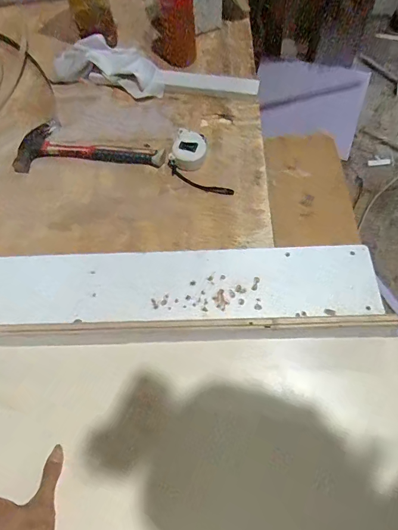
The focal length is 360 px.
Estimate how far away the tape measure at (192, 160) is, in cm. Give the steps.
Endpoints: (181, 128), (216, 194)
True span ≈ 13.2 cm
Span in pixels = √((216 − 181)² + (194 − 128)²) = 75 px
Depth = focal length × true span / span in pixels = 360 × 13.2 / 75 = 63.4 cm
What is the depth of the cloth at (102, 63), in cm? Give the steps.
Endpoints: (53, 61), (164, 85)
True span ≈ 24.4 cm
Span in pixels = √((164 − 53)² + (85 − 61)²) = 114 px
Depth = focal length × true span / span in pixels = 360 × 24.4 / 114 = 77.1 cm
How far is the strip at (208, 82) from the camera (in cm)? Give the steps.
Endpoints: (158, 78), (258, 88)
True span ≈ 20.9 cm
Span in pixels = √((258 − 158)² + (88 − 78)²) = 100 px
Depth = focal length × true span / span in pixels = 360 × 20.9 / 100 = 75.2 cm
